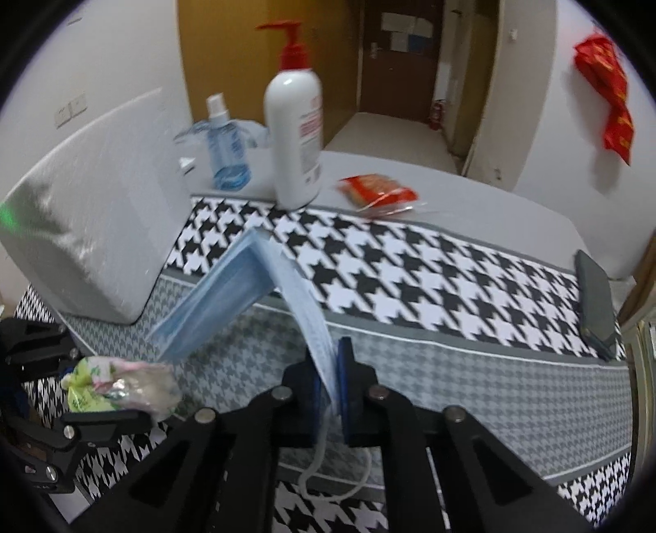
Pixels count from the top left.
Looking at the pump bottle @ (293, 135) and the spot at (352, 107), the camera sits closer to the pump bottle @ (293, 135).
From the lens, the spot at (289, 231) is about 24.3 cm away.
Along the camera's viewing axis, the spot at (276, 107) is 17.6 cm out.
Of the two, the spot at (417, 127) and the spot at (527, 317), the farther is the spot at (417, 127).
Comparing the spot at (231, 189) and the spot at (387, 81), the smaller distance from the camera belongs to the spot at (231, 189).
